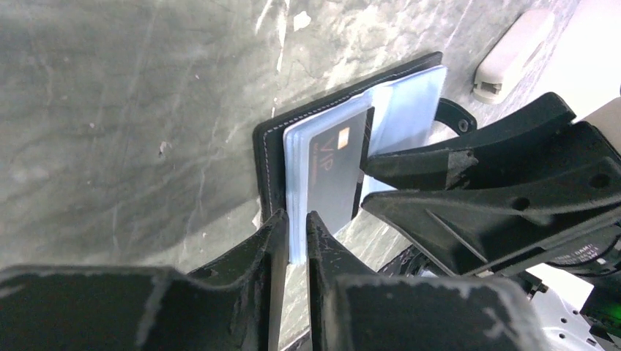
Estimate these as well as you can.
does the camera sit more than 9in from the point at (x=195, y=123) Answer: nope
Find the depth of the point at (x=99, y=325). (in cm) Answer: 3.1cm
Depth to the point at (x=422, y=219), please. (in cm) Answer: 18.8cm
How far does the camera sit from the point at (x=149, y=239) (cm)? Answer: 12.5cm
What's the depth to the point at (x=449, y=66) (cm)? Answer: 25.2cm
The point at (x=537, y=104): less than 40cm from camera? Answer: yep
